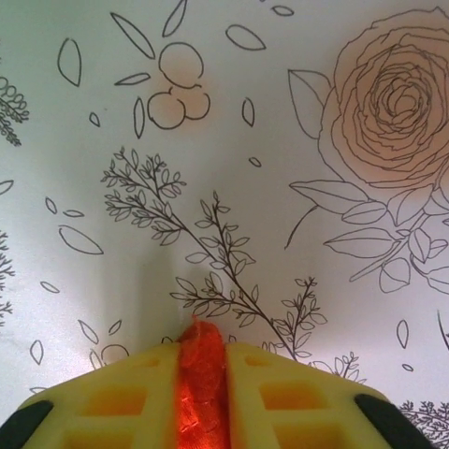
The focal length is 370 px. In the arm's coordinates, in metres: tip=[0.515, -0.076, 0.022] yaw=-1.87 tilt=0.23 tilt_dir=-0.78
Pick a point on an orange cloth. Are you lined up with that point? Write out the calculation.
Orange cloth: at (202, 398)
Going straight down, the gripper lands at: (203, 358)
Gap right in the picture ~ -0.001 m
Gap up in the picture ~ -0.003 m
Picture right, in the arm's axes = (cos(yaw), sin(yaw)) = (cos(-1.87), sin(-1.87)) = (-0.295, -0.956)
Picture up, in the arm's axes = (-sin(yaw), cos(yaw)) = (0.956, -0.295)
Move = gap right * picture right + gap up * picture up = -0.001 * (-0.295, -0.956) + (-0.003) * (0.956, -0.295) = (-0.003, 0.002) m
Target = tip + move = (0.515, -0.076) + (-0.003, 0.002) = (0.512, -0.074) m
Length of the move = sqrt((-0.003)**2 + 0.002**2) = 0.004 m
Lined up (within 0.02 m)? 0.004 < 0.02, so yes
